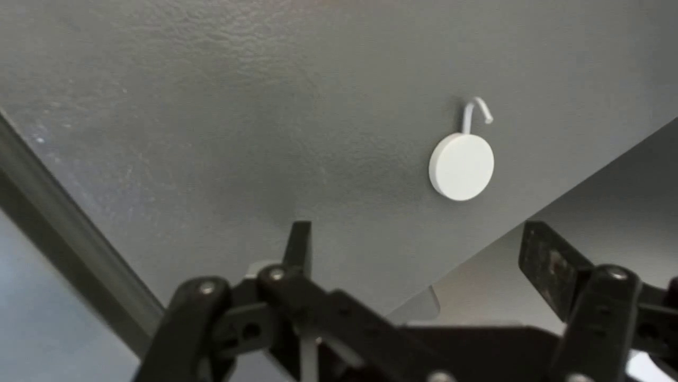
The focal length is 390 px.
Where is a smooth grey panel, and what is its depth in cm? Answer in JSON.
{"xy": [318, 133], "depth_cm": 17.3}
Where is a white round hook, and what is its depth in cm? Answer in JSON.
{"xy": [462, 166], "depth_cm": 19.3}
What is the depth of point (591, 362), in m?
0.073
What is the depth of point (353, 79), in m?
0.171
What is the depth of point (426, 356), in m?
0.075
